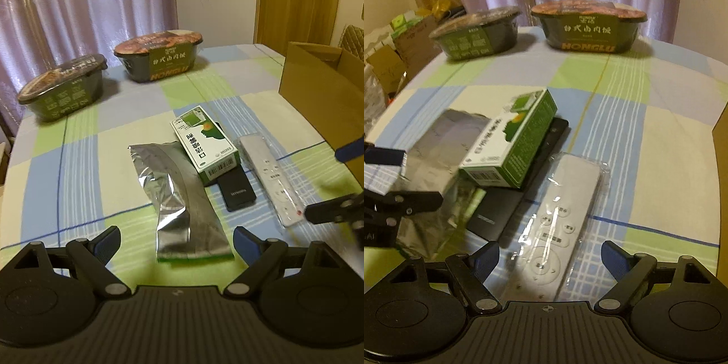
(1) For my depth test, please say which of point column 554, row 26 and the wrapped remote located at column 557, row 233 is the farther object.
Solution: My answer is point column 554, row 26.
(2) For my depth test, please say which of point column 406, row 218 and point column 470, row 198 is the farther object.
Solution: My answer is point column 470, row 198.
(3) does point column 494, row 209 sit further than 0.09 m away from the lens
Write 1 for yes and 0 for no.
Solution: 1
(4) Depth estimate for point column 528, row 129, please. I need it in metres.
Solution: Point column 528, row 129 sits about 0.185 m away.
